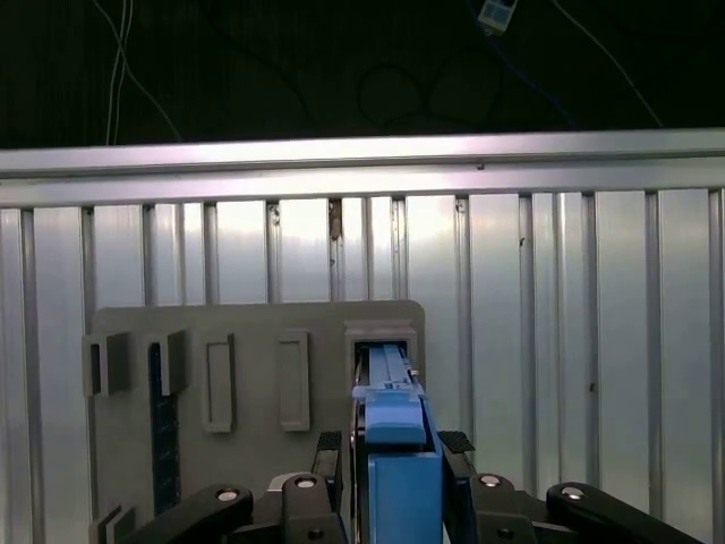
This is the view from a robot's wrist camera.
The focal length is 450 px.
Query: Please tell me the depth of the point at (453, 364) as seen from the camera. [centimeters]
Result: 28.5
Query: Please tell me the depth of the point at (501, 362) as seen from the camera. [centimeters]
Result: 28.5
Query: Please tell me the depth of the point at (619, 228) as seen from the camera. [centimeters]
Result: 28.3
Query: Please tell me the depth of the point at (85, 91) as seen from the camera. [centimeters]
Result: 109.6
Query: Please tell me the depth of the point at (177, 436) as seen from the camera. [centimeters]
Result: 27.8
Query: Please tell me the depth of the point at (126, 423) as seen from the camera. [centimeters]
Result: 28.1
